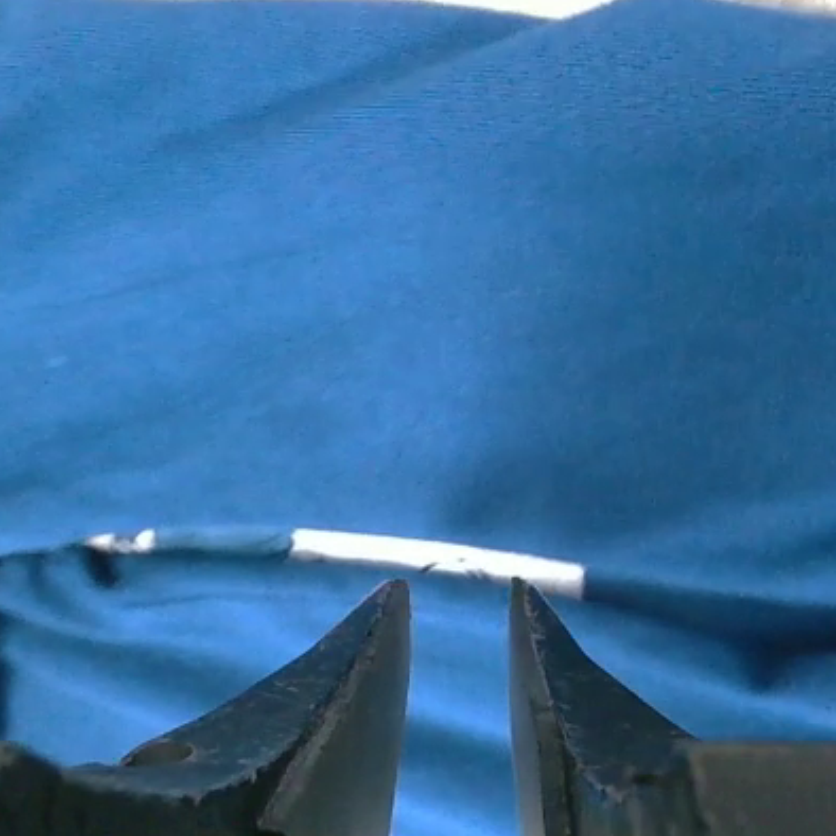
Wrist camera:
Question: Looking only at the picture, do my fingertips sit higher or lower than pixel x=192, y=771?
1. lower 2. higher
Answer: 2. higher

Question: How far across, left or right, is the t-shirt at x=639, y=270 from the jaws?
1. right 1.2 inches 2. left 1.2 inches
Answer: 1. right 1.2 inches

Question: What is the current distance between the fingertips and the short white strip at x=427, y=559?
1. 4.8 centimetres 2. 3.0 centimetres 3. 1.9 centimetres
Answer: 2. 3.0 centimetres

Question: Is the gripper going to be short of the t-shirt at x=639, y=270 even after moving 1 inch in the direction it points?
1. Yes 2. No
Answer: 1. Yes

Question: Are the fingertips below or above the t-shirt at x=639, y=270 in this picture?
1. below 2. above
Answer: 1. below

